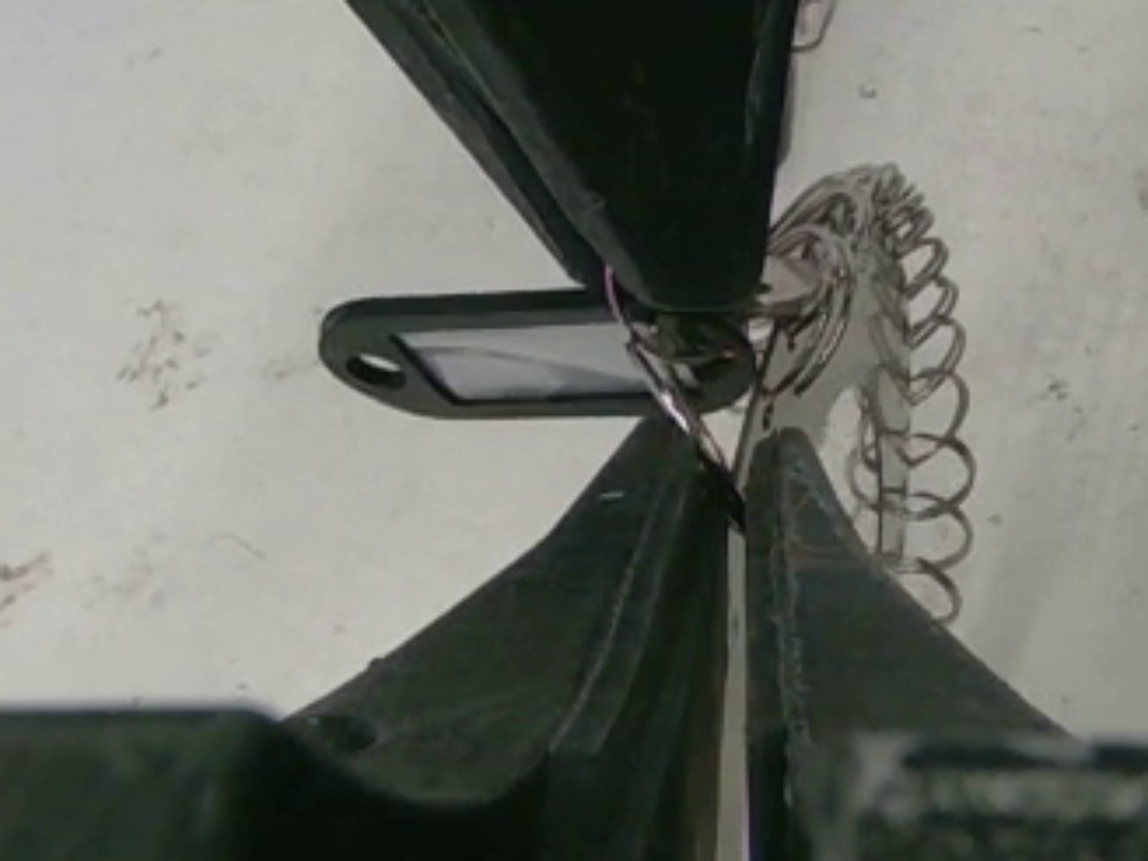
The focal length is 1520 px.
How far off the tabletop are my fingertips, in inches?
6.4 inches
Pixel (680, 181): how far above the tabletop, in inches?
7.4 inches
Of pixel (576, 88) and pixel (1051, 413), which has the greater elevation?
pixel (576, 88)
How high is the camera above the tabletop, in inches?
11.3 inches
